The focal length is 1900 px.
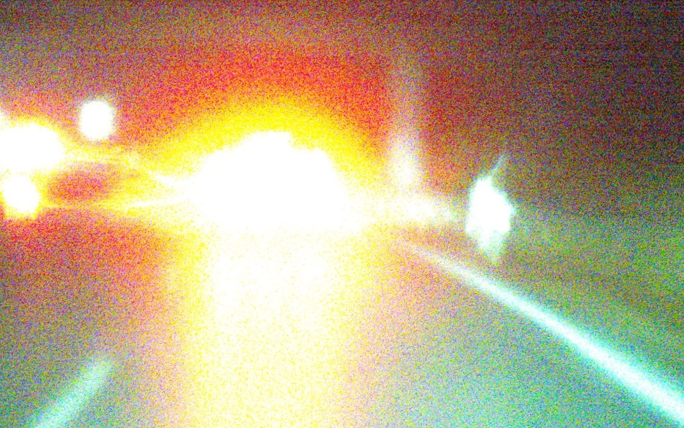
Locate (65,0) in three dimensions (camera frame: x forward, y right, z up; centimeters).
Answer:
(4813, -701, 535)

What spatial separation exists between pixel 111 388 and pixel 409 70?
155ft

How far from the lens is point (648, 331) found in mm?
16835

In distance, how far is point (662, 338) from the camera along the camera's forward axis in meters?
16.6

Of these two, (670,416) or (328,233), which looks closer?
(670,416)

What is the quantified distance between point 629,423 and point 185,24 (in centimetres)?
4100

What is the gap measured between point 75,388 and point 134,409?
1.19 meters

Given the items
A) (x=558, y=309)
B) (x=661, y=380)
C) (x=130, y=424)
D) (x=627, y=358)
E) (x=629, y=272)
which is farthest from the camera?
(x=629, y=272)

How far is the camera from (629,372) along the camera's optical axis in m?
14.0

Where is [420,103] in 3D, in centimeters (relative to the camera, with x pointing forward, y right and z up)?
(5968, 244, 346)

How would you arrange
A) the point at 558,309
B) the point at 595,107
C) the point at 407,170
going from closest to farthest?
1. the point at 558,309
2. the point at 595,107
3. the point at 407,170

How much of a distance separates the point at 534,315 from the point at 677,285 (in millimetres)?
5272

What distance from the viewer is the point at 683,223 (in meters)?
32.2

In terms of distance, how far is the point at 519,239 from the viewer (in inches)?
1200

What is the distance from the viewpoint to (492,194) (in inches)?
1199

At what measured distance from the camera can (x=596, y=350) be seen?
1545cm

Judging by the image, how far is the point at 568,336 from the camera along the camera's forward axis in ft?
55.3

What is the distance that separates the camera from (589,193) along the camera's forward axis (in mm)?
46628

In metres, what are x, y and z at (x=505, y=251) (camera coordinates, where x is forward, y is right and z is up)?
(30.41, 2.62, -0.60)

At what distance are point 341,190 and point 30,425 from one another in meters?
18.9

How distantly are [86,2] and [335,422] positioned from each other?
3904 cm

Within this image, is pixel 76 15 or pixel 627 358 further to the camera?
pixel 76 15

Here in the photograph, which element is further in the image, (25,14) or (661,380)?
(25,14)
